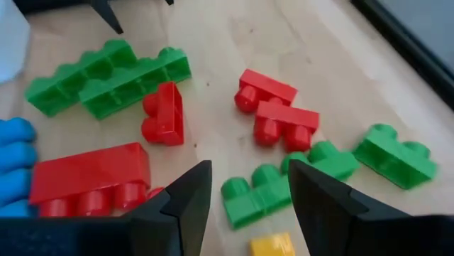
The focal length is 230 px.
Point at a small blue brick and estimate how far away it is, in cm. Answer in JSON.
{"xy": [16, 178], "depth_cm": 20.7}
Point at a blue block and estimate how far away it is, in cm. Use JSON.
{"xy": [16, 128], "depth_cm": 23.0}
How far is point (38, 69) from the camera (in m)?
0.303
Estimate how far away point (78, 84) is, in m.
0.269
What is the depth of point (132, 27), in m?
0.342
